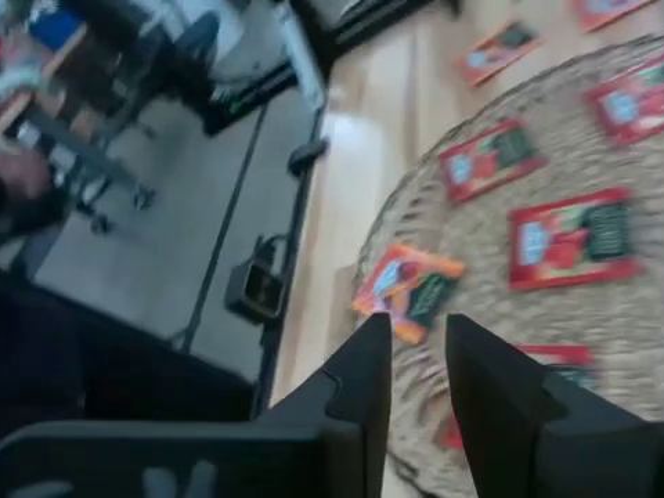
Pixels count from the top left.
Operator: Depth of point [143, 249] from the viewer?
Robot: 2.857 m.
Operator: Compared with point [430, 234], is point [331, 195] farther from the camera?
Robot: Yes.
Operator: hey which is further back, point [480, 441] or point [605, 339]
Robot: Point [605, 339].
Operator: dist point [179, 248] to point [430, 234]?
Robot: 2.384 m.
